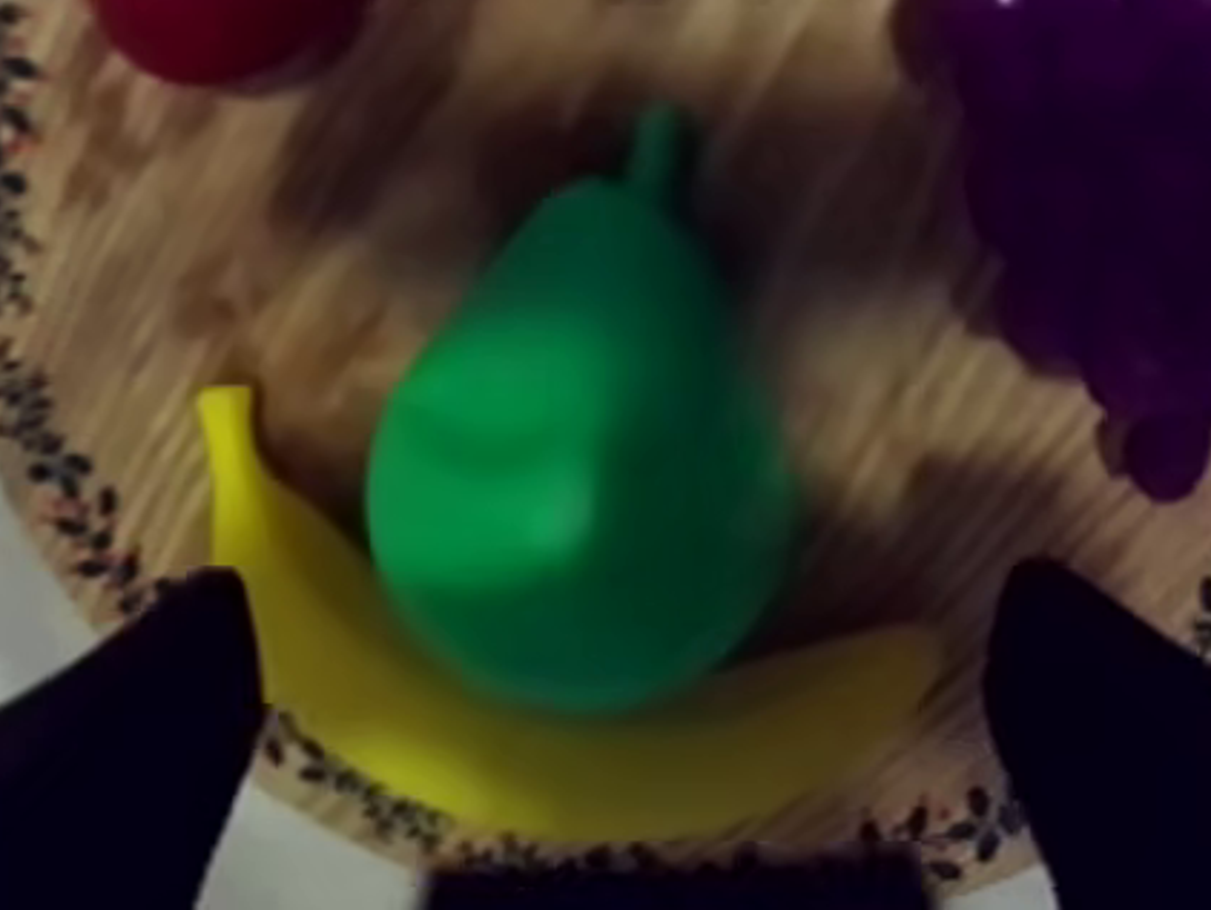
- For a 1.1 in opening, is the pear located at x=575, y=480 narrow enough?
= no
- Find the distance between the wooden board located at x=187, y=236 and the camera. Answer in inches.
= 8.8
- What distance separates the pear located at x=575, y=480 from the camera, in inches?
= 6.1
